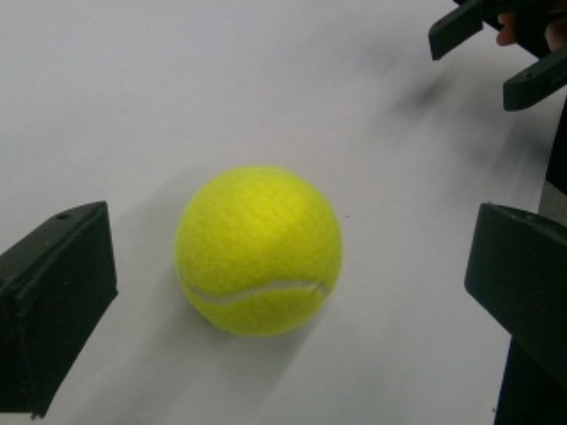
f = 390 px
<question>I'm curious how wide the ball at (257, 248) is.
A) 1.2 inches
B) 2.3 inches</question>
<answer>B)</answer>
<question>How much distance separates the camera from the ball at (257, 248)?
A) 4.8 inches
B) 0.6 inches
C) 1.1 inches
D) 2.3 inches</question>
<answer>A)</answer>
